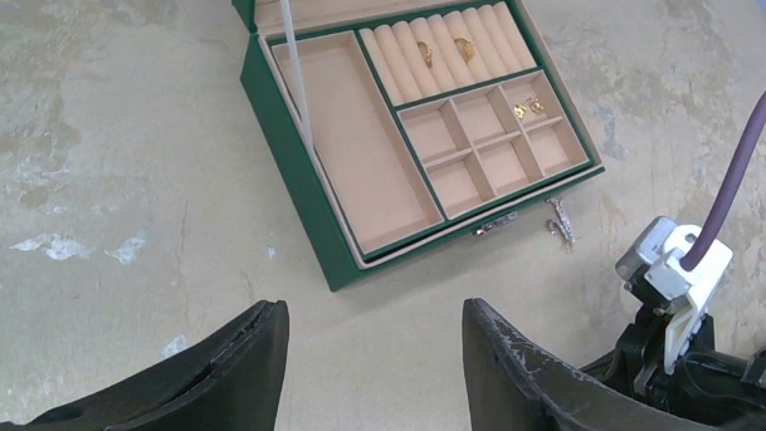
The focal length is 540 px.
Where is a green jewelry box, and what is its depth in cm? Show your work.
Pixel: (435, 120)
Edge pixels: (254, 109), (541, 42)
Apparent size = √((541 - 254)² + (109 - 42)²) = 295 px
Actual size ≈ 23.4 cm
Distance = focal length × actual size / apparent size = 540 × 23.4 / 295 = 42.8 cm
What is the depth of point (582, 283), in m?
0.463
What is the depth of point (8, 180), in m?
0.319
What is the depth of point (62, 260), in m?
0.319
